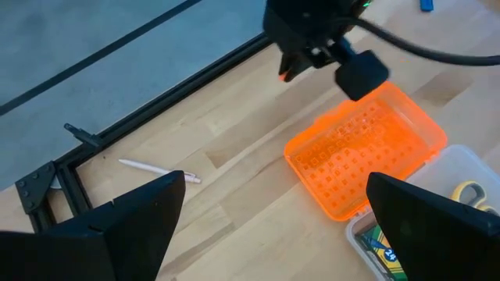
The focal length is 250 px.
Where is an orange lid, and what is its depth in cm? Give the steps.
Pixel: (376, 135)
Opposite edges: (307, 189), (417, 106)
Size in pixels = √((417 - 307)² + (189 - 106)²) = 138 px
True size ≈ 21.9 cm
Distance = focal length · true size / size in pixels = 250 · 21.9 / 138 = 39.7 cm
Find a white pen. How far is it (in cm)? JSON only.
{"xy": [136, 164], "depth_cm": 41.0}
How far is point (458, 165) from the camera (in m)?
0.362
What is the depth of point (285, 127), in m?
0.423
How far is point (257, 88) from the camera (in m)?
0.455
